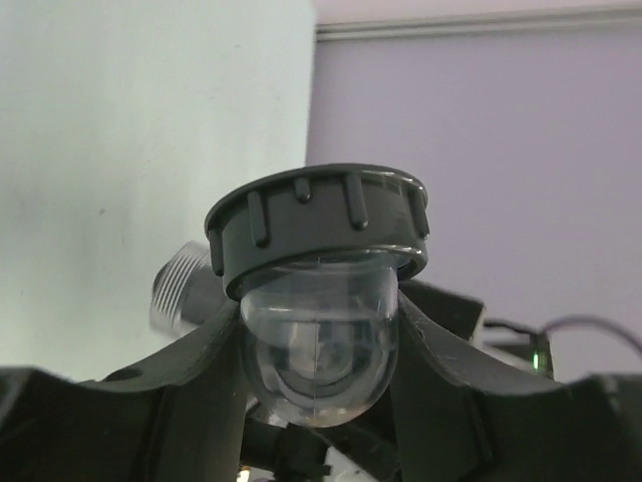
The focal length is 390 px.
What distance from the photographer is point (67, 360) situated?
0.965 ft

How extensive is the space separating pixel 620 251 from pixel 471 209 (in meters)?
0.28

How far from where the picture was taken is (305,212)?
10.1 centimetres

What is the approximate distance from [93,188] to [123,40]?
129 mm

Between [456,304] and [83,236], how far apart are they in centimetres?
27.7

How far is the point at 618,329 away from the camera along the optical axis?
2.403 feet

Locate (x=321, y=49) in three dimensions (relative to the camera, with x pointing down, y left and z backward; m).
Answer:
(-0.448, 0.012, -0.896)

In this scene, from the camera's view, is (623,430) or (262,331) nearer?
(623,430)

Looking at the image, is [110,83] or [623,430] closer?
[623,430]

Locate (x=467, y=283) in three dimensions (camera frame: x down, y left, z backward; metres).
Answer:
(0.077, -0.289, -0.809)

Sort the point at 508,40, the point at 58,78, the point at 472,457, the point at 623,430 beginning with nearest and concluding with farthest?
the point at 623,430, the point at 472,457, the point at 58,78, the point at 508,40

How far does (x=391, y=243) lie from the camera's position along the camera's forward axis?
101 millimetres

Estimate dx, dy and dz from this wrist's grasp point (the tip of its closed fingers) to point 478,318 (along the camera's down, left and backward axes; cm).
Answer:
(2.3, -8.8, -7.4)

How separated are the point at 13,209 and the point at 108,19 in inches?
6.76

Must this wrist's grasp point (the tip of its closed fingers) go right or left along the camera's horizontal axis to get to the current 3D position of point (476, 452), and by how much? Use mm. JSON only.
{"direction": "right", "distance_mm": 25}

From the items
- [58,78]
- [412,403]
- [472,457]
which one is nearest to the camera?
[472,457]

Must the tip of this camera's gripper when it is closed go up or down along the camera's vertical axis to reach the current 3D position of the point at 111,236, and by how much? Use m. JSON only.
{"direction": "up", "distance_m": 0.026}

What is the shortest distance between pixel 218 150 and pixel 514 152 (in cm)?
60.4

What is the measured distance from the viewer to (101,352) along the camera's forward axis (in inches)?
12.91

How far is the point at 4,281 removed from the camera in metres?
0.24

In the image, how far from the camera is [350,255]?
0.10 meters

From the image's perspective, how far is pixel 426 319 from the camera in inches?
4.34

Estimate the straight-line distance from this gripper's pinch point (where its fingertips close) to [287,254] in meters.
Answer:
0.05

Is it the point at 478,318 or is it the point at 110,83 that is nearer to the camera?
the point at 478,318

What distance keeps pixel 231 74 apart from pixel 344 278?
48.4cm

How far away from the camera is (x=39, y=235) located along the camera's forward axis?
0.874ft

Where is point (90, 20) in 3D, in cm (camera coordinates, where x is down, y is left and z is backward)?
(-17.0, 17.9, -29.4)
